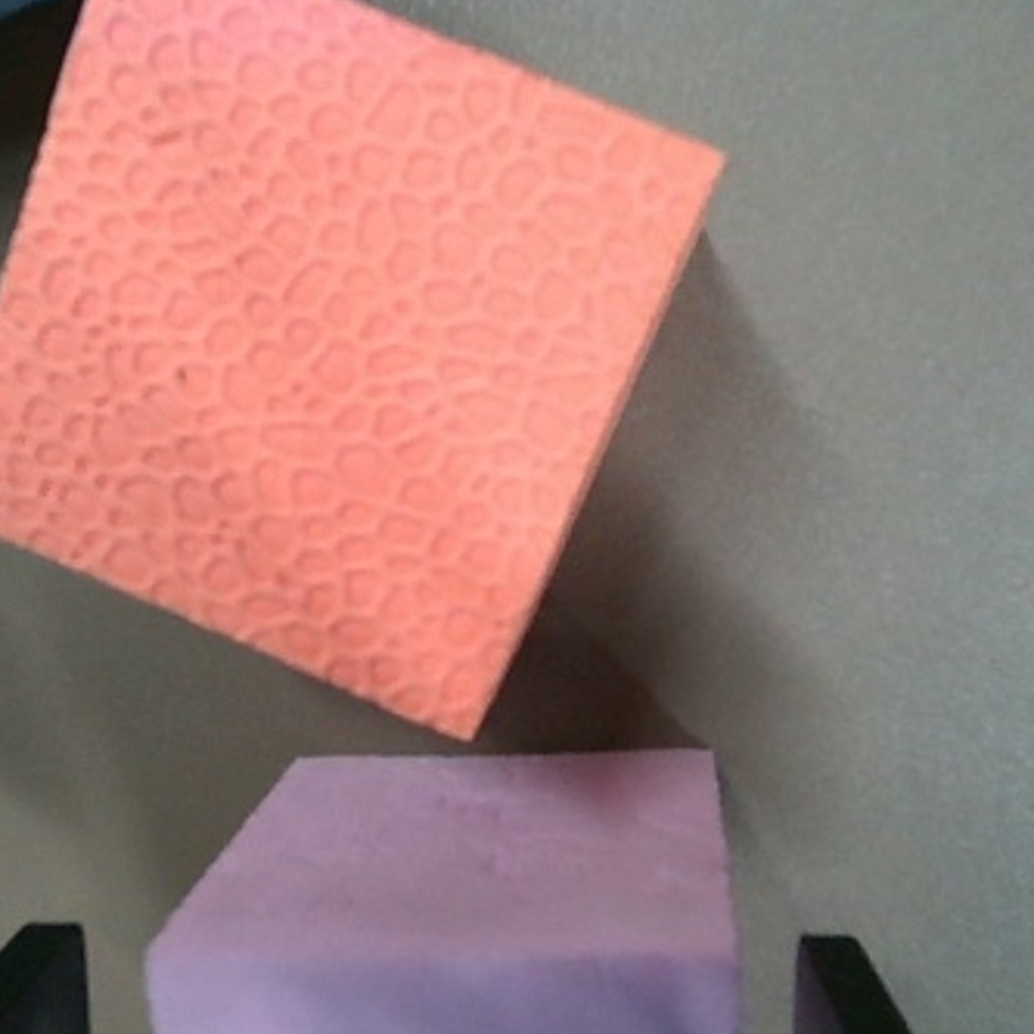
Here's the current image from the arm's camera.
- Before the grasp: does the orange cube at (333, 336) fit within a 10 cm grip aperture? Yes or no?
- yes
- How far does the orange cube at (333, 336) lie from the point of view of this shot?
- About 113 mm from the camera.
